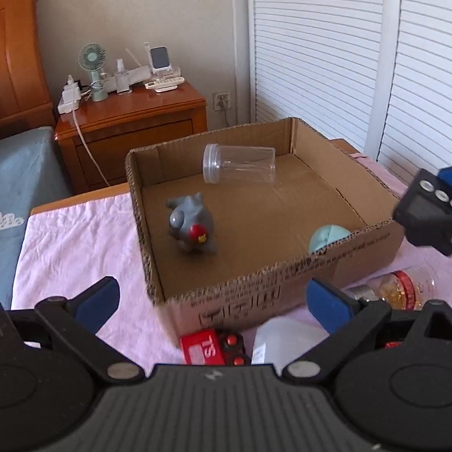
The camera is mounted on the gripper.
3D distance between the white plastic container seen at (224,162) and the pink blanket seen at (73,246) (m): 0.220
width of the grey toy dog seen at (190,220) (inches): 1.7
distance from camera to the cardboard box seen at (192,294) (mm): 206
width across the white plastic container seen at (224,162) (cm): 4.6
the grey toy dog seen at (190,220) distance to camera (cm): 28.6
